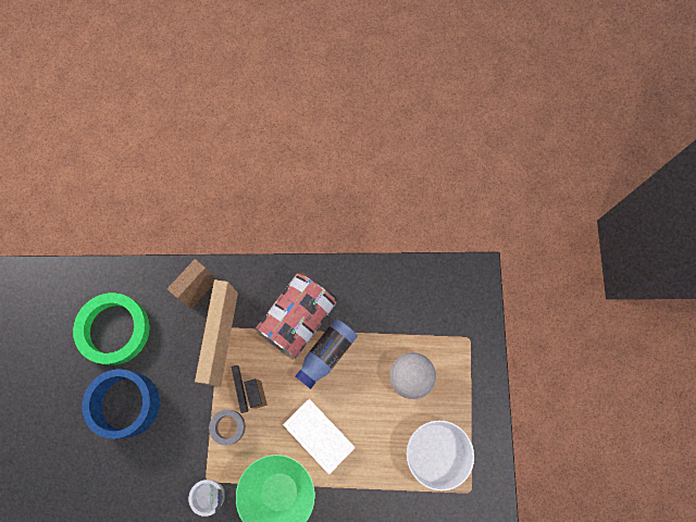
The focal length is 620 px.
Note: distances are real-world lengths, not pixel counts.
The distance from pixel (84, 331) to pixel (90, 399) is 4 inches.
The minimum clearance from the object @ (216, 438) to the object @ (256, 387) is 1 inch.
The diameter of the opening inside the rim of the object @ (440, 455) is 3 inches.
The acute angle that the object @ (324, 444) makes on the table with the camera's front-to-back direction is 43 deg.
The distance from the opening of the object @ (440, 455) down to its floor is 2 inches.
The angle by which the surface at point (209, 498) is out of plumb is 90 deg.
